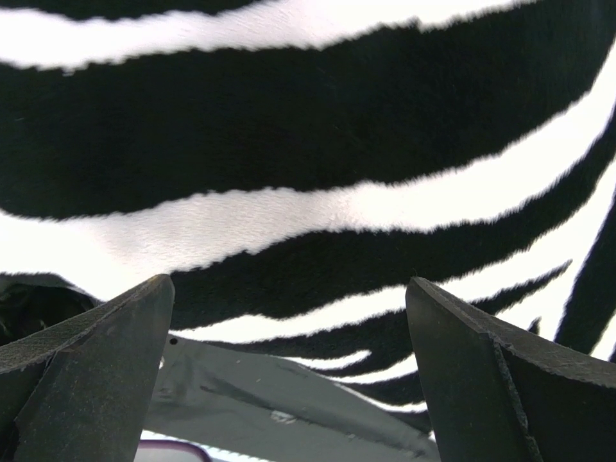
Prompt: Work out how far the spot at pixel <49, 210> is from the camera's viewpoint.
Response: about 149 millimetres

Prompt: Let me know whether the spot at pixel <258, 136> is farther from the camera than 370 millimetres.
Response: no

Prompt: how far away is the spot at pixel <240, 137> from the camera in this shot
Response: about 152 millimetres

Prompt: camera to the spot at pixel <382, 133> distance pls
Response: about 164 millimetres

